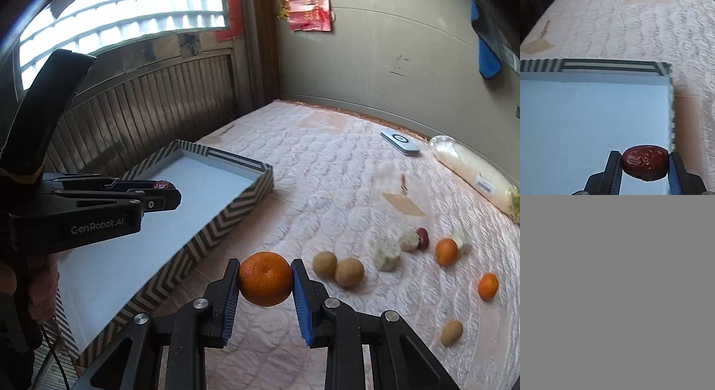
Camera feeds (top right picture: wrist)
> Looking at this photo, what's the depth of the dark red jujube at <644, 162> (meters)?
0.109 meters
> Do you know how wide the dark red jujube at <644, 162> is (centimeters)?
2.6 centimeters
